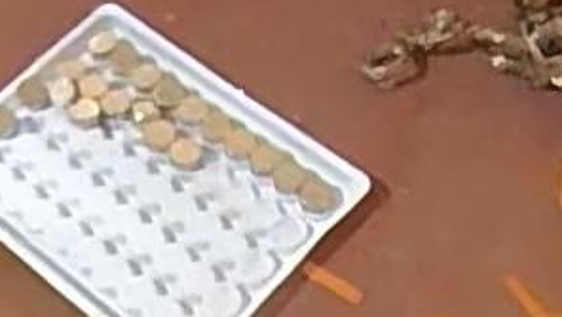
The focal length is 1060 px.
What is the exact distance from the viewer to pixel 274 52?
399 millimetres

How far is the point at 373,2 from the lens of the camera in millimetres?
406

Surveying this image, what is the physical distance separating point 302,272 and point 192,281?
3.6 cm

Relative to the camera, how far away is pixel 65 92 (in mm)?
392

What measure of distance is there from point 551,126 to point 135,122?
0.148m

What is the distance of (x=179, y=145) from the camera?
37.5cm

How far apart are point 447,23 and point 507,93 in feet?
0.114

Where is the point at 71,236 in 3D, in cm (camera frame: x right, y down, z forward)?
(-7.0, 2.6, 36.2)

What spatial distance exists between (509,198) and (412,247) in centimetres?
3.9

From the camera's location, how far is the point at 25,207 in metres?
0.371

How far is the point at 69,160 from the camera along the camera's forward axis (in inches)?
14.99

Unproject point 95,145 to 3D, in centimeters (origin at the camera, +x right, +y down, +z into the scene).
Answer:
(-6.6, -0.5, 38.3)

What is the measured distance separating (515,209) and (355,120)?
0.210ft

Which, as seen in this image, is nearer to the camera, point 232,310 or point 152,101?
point 232,310

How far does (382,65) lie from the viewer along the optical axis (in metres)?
0.387

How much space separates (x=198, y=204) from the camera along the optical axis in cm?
36.6

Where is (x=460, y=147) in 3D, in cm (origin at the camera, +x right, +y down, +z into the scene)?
(6.3, -0.4, 37.2)

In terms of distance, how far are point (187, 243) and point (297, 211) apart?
0.038 metres

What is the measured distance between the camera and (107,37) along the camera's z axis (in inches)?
16.02

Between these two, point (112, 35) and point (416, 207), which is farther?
point (112, 35)
